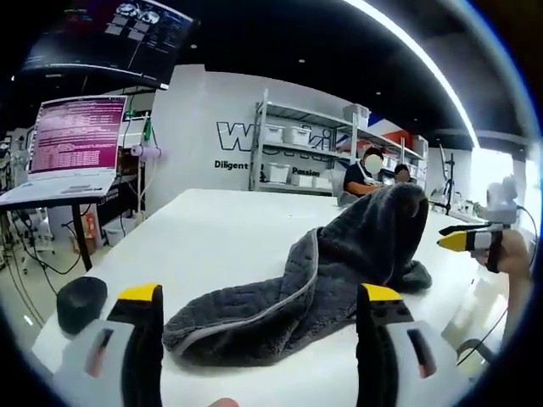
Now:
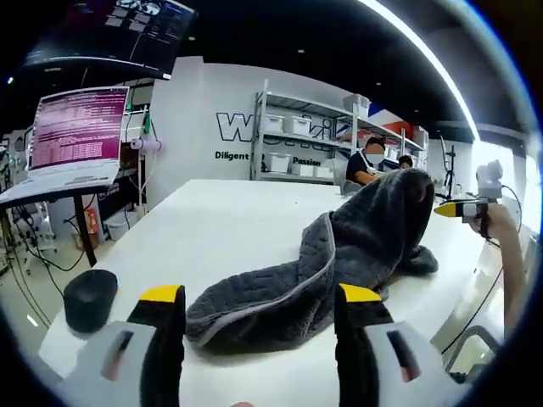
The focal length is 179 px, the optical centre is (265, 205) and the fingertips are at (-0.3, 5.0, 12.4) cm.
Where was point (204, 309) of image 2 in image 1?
[184, 321]
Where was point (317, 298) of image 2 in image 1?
[295, 318]
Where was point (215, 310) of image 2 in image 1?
[194, 323]
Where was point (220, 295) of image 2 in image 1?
[201, 309]
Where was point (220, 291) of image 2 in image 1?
[201, 305]
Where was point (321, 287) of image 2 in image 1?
[300, 307]
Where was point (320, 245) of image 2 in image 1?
[304, 263]
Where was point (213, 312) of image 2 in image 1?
[191, 325]
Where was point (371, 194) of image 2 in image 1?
[362, 210]
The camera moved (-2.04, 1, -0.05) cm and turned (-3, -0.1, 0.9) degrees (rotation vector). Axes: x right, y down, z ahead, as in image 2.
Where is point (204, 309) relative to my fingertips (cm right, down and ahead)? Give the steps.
Match in image 1: (184, 321)
Lens distortion: too large to triangulate
Estimated depth ≈ 14.3 cm
Right of the camera ≈ -5.9 cm
Down from the camera ≈ 9.9 cm
From the fingertips = (right, down, depth) − fingertips = (-5.9, 9.9, 14.3) − (-0.3, 5.0, 12.4) = (-5.6, 4.9, 1.9) cm
Would closing now pinch that exact spot? no
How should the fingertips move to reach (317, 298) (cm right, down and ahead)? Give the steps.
Match in image 1: (295, 318)
Lens distortion: too large to triangulate
Estimated depth ≈ 15.3 cm
Right of the camera ≈ 5.1 cm
Down from the camera ≈ 9.2 cm
From the fingertips = (right, down, depth) − fingertips = (5.1, 9.2, 15.3) − (-0.3, 5.0, 12.4) = (5.4, 4.2, 2.9) cm
Would closing now pinch that exact spot? no
